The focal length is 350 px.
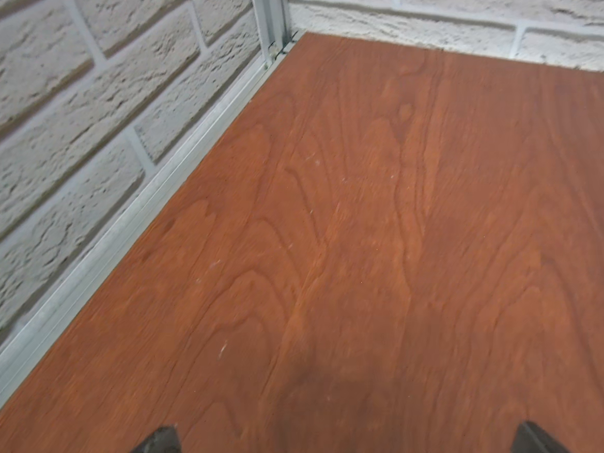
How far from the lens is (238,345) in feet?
0.66

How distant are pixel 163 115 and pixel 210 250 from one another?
158mm

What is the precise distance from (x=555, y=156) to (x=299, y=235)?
21.8 cm

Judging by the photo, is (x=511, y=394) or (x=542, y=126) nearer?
(x=511, y=394)

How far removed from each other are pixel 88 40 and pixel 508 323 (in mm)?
326

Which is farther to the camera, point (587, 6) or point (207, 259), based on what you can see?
point (587, 6)

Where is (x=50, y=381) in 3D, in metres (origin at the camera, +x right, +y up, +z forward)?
(-0.134, -0.079, 0.207)

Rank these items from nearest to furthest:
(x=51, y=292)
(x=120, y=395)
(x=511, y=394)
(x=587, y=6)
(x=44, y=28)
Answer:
(x=511, y=394), (x=120, y=395), (x=44, y=28), (x=51, y=292), (x=587, y=6)

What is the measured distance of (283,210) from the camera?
26.1 cm

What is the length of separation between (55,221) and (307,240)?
0.18 meters

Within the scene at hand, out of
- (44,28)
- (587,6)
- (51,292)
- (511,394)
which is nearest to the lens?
(511,394)

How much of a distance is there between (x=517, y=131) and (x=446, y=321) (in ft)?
0.63

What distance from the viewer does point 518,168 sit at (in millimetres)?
258

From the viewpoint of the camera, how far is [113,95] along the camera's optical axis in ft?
0.97

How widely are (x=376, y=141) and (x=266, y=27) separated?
243 millimetres

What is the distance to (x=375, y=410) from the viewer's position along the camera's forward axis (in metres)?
0.17

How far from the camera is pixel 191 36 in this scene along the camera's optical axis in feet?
1.16

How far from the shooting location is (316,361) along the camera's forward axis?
189mm

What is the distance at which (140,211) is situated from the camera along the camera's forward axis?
1.055ft

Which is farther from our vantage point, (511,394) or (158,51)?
(158,51)

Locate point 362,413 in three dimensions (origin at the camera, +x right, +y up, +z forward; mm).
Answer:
(31, -88, 169)

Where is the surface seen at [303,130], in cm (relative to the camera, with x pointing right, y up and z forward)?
(0.3, 8.0, 31.8)

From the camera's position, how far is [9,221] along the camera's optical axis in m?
0.25
